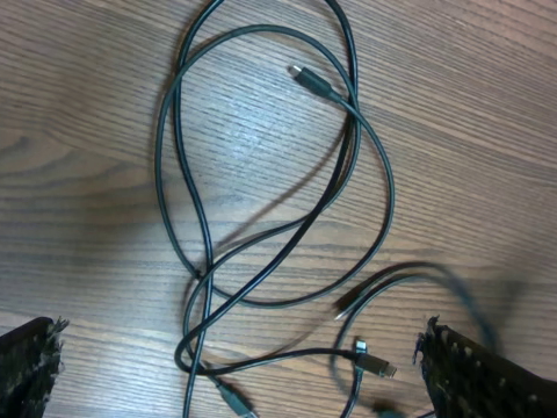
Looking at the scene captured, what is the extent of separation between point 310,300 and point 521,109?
0.235 metres

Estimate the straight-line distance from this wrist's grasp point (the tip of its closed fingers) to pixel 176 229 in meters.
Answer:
0.185

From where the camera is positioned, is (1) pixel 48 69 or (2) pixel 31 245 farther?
(2) pixel 31 245

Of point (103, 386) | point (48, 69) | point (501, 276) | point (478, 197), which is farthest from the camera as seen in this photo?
point (501, 276)

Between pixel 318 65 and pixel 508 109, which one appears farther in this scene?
pixel 508 109

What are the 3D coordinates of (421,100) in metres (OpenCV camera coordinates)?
(0.109, -0.083, 0.300)

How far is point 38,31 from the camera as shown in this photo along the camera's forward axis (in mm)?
214

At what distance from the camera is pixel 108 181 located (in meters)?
0.246

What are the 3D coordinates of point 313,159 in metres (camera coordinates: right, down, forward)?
(0.026, -0.037, 0.285)

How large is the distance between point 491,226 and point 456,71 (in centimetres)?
14.1

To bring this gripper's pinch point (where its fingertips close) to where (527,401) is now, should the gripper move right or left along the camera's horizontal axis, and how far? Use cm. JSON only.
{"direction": "right", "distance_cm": 5.1}

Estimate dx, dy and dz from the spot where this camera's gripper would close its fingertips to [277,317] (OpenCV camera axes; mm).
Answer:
(8, 55, 214)

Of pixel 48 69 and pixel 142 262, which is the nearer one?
pixel 48 69

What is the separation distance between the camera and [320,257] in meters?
0.307

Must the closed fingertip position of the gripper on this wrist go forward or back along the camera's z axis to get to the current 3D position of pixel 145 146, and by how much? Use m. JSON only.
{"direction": "forward", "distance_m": 0.153}

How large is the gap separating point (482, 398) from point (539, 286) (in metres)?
0.374

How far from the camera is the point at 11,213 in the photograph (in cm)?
23.2

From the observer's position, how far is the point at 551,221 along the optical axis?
368mm

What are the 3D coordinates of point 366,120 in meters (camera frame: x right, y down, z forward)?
(0.065, -0.067, 0.289)

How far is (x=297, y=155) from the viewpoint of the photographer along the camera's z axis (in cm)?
28.1

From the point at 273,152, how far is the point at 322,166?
4.0 centimetres

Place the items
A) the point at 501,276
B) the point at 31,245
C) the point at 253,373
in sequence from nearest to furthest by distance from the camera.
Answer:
1. the point at 31,245
2. the point at 253,373
3. the point at 501,276

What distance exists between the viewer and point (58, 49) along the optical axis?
0.720 feet

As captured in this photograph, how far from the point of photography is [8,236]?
0.235 m

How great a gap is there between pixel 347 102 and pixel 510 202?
18.5 centimetres

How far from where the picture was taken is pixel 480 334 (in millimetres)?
379

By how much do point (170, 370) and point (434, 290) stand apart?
0.239 metres
